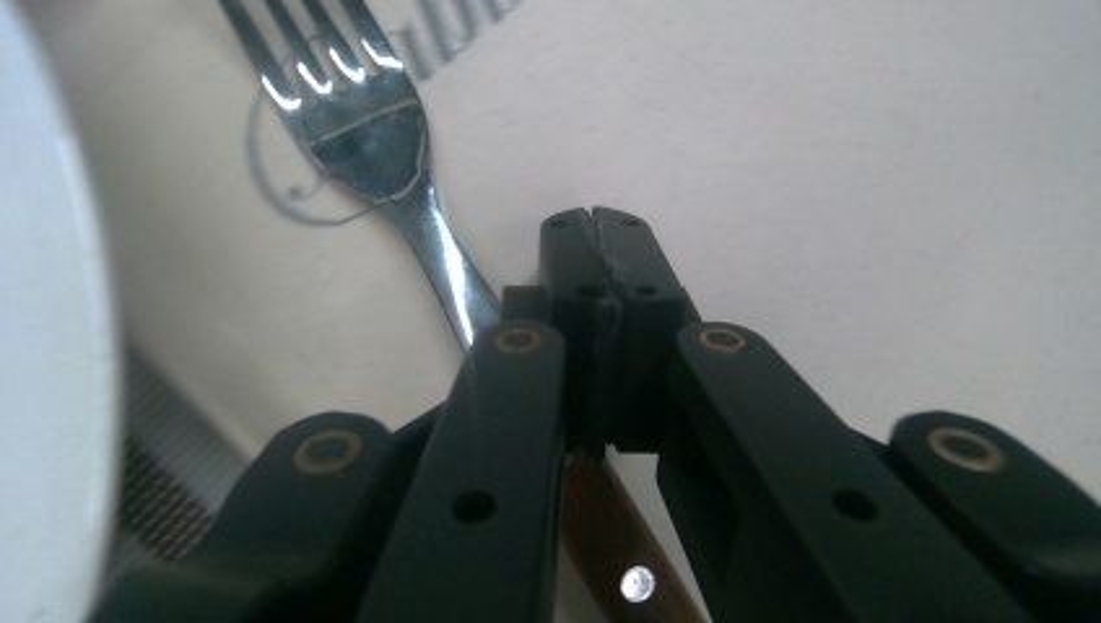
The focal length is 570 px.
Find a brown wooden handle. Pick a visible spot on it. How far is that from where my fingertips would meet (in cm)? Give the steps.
Where the fingertips would meet: at (575, 287), depth ≈ 10.8 cm
Brown wooden handle: at (614, 543), depth ≈ 9.8 cm
Forward = object depth - fingertip depth = 9.8 - 10.8 = -1.0 cm
Right of the fingertips ≈ 0.6 cm
Down from the fingertips ≈ 4.5 cm
Distance = sqrt(forward^2 + right^2 + down^2) = sqrt((-1.0)^2 + 0.6^2 + 4.5^2) = 4.6 cm
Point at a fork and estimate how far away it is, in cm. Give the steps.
Location: (346, 99)
Edge pixels: (335, 180), (427, 122)
Apparent span = sqrt((427 - 335)^2 + (180 - 122)^2) = 109 px
True span ≈ 2.1 cm
Distance from the camera = focal length * true span / apparent span = 570 * 2.1 / 109 = 11.0 cm
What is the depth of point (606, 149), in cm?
11.2
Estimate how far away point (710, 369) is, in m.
0.07
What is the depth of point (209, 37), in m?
0.10
